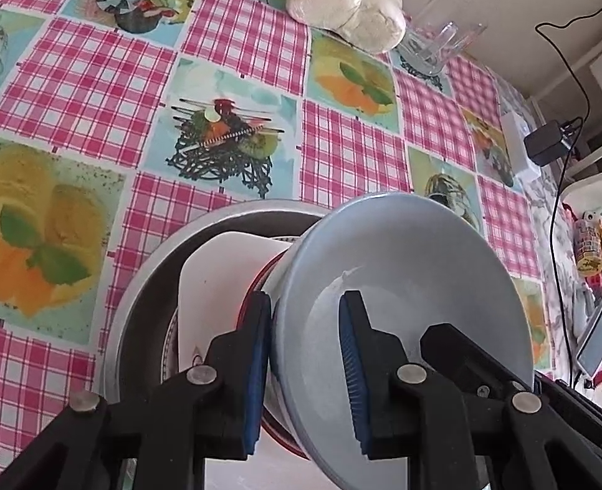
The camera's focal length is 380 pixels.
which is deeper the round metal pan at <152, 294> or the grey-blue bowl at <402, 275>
round metal pan

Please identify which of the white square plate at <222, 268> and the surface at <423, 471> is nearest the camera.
surface at <423, 471>

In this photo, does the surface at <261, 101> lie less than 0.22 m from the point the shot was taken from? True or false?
False.

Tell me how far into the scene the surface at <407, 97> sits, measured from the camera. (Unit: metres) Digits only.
0.424

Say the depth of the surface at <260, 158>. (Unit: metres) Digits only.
0.294

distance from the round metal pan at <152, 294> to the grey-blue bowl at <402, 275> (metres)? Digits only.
0.127

